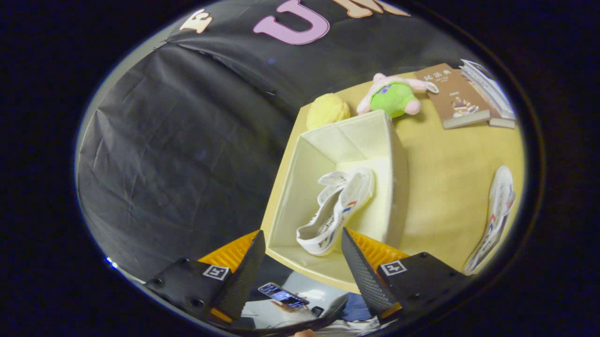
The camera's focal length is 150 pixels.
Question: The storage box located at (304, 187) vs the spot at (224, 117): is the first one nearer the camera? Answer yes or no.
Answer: yes

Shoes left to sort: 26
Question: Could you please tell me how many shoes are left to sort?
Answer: There are 26 shoes left to sort.

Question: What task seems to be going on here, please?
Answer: Putting shoes in or out of a box.

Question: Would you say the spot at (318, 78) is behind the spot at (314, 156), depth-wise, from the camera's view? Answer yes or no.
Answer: yes

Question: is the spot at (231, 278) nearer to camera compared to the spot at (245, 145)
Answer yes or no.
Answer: yes

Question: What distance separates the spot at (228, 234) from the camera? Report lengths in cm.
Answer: 66.8 cm

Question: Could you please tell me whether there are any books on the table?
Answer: Yes, there are.

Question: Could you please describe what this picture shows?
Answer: A fisheye view shows a two-jawed gripper in front of a table with a white shoe in a cream-coloured box, another shoe to the right, and a soft toy and books behind, beside a black cloth backdrop with large letters.

